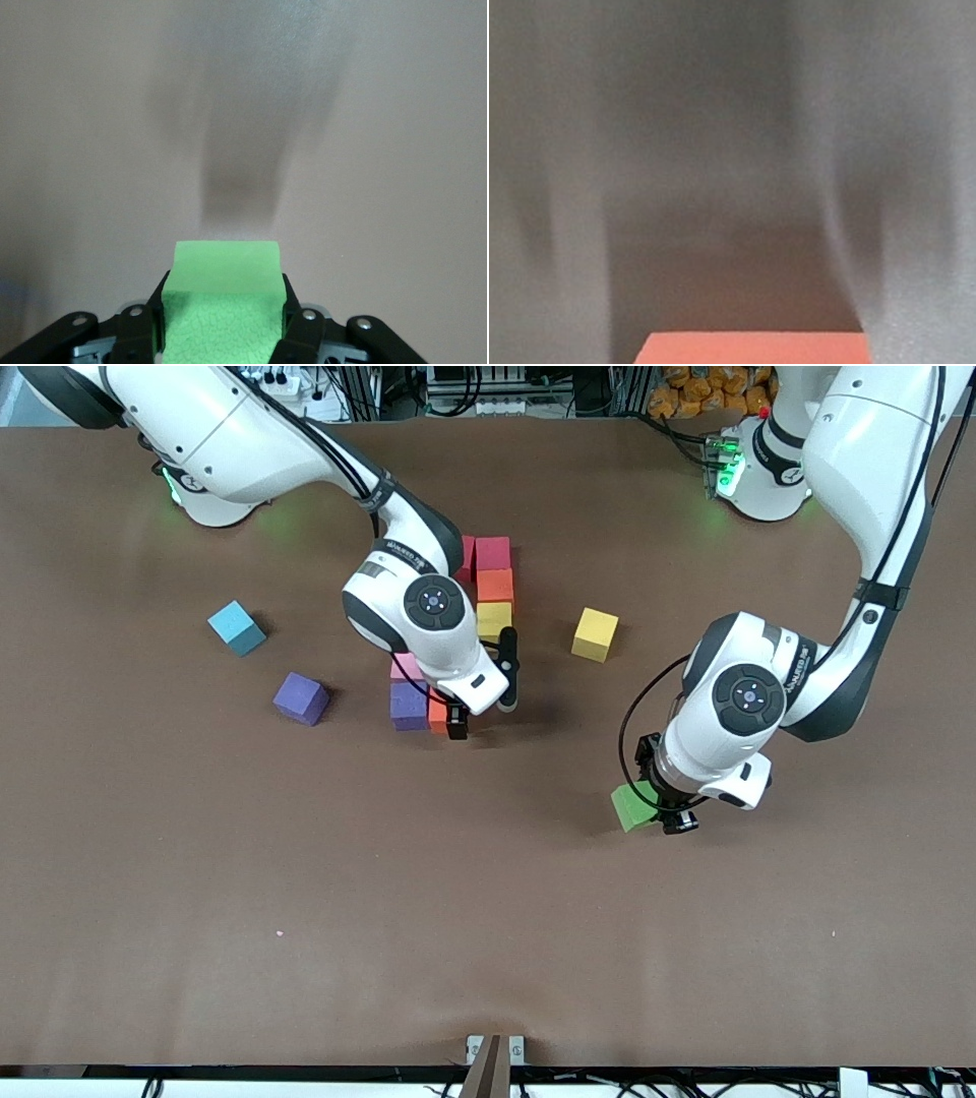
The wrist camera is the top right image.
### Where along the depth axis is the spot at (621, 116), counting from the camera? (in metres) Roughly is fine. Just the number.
0.19

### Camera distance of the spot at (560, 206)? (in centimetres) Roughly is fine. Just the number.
20

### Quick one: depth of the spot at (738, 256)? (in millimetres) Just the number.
194

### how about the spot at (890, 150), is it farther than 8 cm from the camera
yes

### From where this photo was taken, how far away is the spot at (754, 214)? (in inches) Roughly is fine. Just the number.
8

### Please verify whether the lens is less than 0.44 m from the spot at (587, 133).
yes

